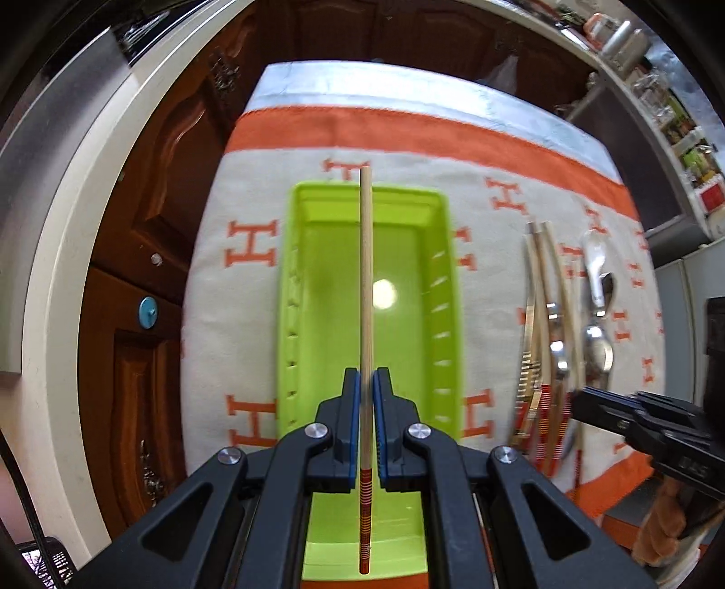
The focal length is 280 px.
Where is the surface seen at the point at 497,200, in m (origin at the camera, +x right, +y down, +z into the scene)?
(0.148, -0.117, 0.261)

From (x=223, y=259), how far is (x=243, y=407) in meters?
0.125

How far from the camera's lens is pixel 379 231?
234 millimetres

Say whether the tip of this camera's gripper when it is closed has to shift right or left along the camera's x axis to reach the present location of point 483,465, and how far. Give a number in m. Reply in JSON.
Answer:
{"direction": "right", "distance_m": 0.036}

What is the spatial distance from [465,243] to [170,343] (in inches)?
15.19

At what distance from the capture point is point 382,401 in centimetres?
9.5

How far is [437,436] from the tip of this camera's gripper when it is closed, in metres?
0.059

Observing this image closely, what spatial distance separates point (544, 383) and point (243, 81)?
0.707 metres

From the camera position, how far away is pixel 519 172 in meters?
0.276

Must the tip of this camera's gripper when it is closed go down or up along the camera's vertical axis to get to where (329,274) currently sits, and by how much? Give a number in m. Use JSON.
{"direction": "up", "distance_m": 0.062}

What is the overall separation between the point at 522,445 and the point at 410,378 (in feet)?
0.446

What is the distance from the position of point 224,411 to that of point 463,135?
1.267 feet

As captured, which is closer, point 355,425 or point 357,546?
point 355,425

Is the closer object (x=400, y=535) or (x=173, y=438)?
(x=400, y=535)

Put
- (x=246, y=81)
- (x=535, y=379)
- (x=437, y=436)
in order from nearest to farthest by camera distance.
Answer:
(x=437, y=436), (x=535, y=379), (x=246, y=81)

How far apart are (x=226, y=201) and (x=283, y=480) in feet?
0.812

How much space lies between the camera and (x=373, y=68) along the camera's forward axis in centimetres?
30.1

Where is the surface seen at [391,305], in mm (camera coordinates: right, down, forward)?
(25, -2, 223)

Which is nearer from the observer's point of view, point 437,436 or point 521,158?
point 437,436

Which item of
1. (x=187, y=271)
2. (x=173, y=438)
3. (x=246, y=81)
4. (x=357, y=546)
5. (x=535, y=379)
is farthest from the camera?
(x=246, y=81)

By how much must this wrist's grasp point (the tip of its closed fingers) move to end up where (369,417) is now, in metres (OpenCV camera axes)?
(0.004, 0.014, -0.012)

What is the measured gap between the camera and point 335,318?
8.52 inches

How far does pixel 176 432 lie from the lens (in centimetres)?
30.7

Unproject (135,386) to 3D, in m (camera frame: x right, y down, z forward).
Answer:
(-0.261, 0.092, 0.235)

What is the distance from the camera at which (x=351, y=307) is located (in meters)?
0.220

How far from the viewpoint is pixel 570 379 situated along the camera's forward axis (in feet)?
0.745

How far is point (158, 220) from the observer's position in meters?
0.280
